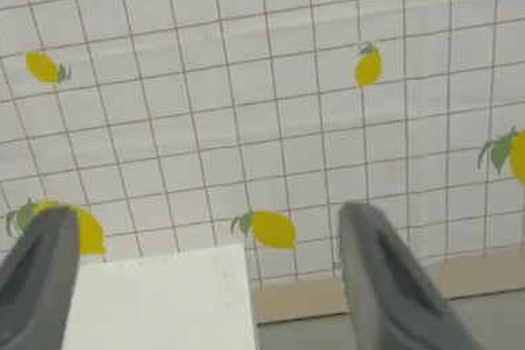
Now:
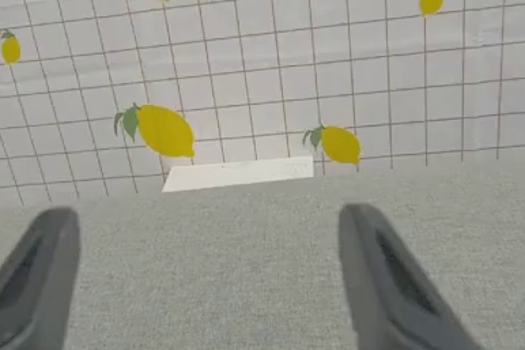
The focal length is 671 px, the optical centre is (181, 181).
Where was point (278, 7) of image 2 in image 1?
[192, 85]
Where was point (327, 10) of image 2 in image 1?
[249, 86]
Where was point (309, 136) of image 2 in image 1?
[237, 223]
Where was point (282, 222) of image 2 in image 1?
out of view
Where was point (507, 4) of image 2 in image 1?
[453, 71]
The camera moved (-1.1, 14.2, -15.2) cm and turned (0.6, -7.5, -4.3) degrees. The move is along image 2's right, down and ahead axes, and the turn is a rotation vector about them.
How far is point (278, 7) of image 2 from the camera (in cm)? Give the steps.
Same point in image 1: (192, 85)
Lens distortion: small
With the camera's turn undone = (192, 85) rotated by (-0.6, 7.5, 4.3) degrees = (287, 96)
Parallax in y = 96 - 7 = 89 px
Pixels from centre = 96 - 181 = -85 px
Depth = (focal length * move down - pixels from centre * move ahead) / parallax = (671 * 14.2 - (-85) * (-15.2)) / 89 = (9528.2 - 1292) / 89 = 8236.2 / 89 = 92.5 cm
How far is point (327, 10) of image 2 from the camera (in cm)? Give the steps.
Same point in image 1: (249, 86)
Lens distortion: small
With the camera's turn undone = (249, 86) rotated by (-0.6, 7.5, 4.3) degrees = (346, 100)
Parallax in y = 100 - 10 = 90 px
Pixels from centre = 100 - 181 = -81 px
Depth = (focal length * move down - pixels from centre * move ahead) / parallax = (671 * 14.2 - (-81) * (-15.2)) / 90 = (9528.2 - 1231.2) / 90 = 8297 / 90 = 92.2 cm
